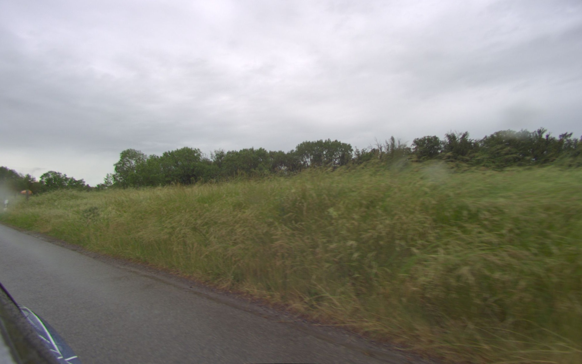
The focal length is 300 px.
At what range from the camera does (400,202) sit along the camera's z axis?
4.62 m

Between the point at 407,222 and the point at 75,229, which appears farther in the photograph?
the point at 75,229

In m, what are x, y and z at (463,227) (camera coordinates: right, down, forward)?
(2.10, 0.53, 3.57)

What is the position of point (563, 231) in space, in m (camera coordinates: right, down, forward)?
(2.91, 0.52, 3.17)

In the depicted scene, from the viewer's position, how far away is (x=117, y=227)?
8.15m

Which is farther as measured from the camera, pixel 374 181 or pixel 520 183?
pixel 374 181

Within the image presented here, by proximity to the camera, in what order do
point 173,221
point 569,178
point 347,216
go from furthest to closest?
point 173,221 → point 347,216 → point 569,178

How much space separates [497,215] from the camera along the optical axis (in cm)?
350

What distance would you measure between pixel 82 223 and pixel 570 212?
11.4 m

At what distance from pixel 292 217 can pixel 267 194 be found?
102 centimetres

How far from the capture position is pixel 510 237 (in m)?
3.33

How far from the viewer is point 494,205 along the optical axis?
3.73 metres

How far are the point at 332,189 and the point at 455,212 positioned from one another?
2196 mm

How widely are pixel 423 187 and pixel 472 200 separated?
0.90 metres

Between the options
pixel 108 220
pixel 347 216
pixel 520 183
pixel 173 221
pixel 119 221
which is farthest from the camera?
pixel 108 220

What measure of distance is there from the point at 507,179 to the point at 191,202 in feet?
23.0

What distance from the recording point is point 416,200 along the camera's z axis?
4.35 metres

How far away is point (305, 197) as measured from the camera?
536 centimetres

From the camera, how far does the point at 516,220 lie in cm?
330

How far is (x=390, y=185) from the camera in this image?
4988mm

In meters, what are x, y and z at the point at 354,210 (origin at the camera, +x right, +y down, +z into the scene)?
(1.13, 0.47, 5.04)

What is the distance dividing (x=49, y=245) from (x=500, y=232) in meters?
10.7

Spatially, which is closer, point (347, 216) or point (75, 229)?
point (347, 216)
